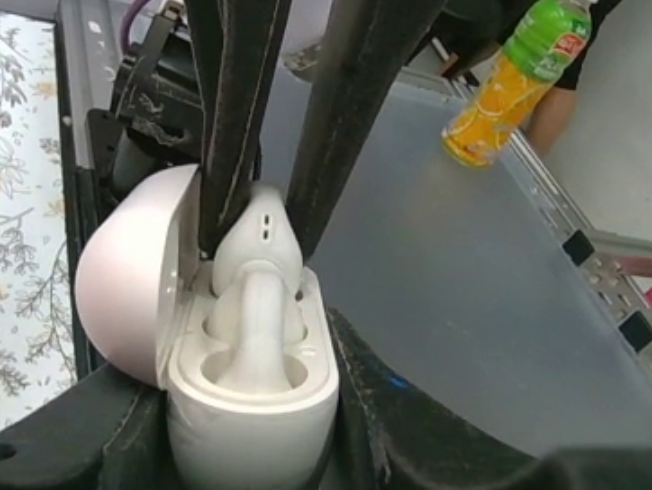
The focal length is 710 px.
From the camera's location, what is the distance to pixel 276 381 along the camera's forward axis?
93 mm

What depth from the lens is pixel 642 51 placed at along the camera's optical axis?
2.33m

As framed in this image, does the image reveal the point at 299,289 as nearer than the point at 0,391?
Yes

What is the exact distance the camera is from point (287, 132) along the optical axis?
67.6cm

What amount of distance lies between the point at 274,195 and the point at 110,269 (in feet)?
0.12

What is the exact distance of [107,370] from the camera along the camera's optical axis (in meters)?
0.10

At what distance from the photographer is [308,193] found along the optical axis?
0.12 meters

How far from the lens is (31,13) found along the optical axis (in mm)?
670

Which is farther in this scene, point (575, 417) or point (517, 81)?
point (517, 81)

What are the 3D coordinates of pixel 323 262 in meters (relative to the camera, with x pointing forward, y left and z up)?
(0.560, 0.003, -0.013)

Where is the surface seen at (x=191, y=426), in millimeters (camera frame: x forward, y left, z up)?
(91, 17, -23)

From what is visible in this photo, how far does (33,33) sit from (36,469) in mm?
619

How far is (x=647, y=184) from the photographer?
2.27 meters

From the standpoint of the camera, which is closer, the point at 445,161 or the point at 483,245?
the point at 483,245

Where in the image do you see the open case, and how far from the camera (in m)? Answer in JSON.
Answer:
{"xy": [238, 426], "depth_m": 0.087}

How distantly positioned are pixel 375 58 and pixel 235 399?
0.06 meters

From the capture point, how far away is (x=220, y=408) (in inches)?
3.44

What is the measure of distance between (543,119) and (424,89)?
177.4 cm
